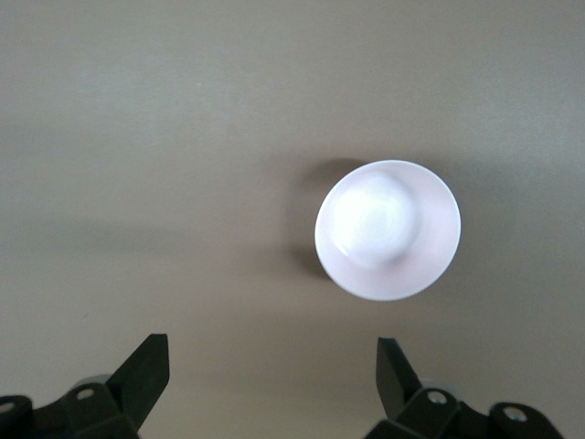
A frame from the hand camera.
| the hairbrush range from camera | No hairbrush in this image |
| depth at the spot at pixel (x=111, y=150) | 320 millimetres |
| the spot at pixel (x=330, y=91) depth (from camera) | 308 millimetres |
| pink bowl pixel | (x=388, y=230) |
